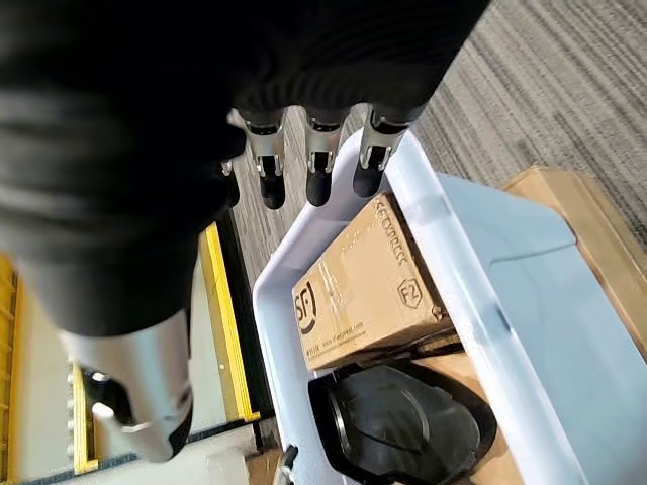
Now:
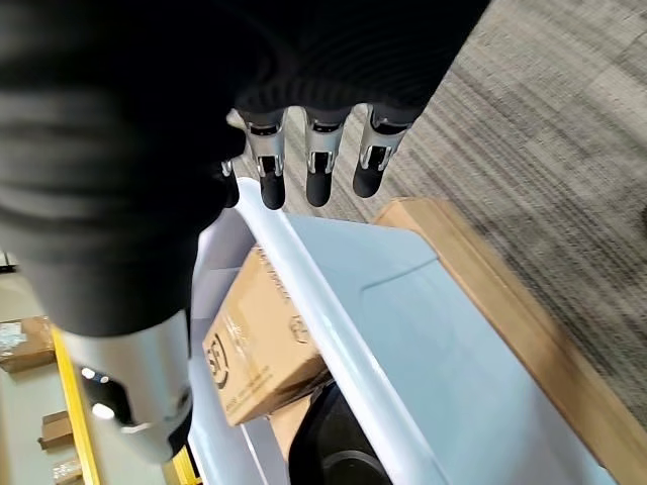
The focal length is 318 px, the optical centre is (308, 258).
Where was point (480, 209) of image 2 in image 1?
[636, 194]
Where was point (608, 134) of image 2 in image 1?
out of view
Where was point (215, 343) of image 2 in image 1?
[306, 291]
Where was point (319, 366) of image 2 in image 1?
[417, 334]
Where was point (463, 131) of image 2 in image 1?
[634, 95]
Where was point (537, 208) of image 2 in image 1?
out of view
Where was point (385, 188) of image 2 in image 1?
[512, 155]
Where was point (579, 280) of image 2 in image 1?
out of view
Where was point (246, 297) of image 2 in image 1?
[350, 251]
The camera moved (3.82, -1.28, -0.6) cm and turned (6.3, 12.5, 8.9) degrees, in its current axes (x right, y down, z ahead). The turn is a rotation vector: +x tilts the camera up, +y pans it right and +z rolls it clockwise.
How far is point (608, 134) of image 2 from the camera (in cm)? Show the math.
Match in image 1: out of view, so can't triangulate
Depth ≈ 39.4 cm
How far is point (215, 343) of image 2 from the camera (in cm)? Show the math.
Match in image 1: (306, 291)
Lens distortion: small
With the camera's turn undone = (306, 291) rotated by (-6.3, -12.5, -8.9) degrees = (243, 334)
Parallax in x = 243 - 215 = 28 px
Pixels from centre = 243 - 308 = -65 px
Depth = (focal length · move right - pixels from centre · move ahead) / parallax = (318 · 3.82 - (-65) · (-0.6)) / 28 = (1214.76 - 39) / 28 = 1175.76 / 28 = 42.0 cm
